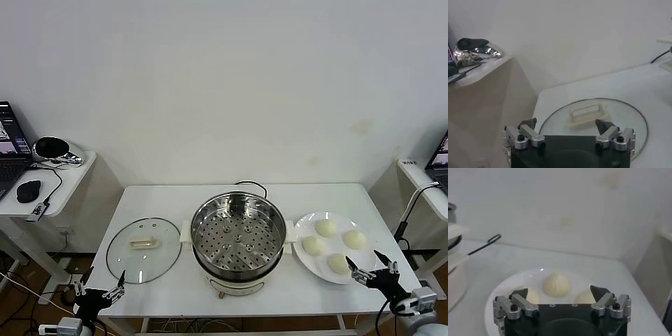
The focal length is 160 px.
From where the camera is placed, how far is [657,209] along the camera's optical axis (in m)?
0.638

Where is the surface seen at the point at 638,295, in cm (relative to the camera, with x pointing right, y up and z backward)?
(26.4, -14.9, -53.5)

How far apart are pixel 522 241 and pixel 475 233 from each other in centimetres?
22.1

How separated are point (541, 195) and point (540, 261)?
278 millimetres

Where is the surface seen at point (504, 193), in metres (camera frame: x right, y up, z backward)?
(-0.229, 0.243, -0.632)

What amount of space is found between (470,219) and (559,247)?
0.418m

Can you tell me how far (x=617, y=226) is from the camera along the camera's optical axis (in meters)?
0.668

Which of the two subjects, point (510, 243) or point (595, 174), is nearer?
point (595, 174)

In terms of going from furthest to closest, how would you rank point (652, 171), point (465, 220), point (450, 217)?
point (465, 220) > point (652, 171) > point (450, 217)

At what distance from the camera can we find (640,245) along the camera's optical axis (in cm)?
69.3

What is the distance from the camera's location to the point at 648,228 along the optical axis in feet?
2.189

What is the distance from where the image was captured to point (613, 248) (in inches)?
27.65

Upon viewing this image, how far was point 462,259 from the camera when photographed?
13.87 inches

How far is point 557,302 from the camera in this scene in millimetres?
435

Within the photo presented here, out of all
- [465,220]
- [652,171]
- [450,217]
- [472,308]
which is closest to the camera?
[450,217]

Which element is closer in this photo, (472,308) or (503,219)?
(472,308)

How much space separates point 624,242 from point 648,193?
211 millimetres

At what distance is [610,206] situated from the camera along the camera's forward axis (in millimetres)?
639

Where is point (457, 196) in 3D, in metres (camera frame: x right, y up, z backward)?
(-0.440, 0.241, -0.643)

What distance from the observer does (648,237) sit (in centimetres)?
68.0

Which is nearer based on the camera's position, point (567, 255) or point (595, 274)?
point (595, 274)

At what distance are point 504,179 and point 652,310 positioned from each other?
27.52 inches

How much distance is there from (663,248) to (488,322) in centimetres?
72.8
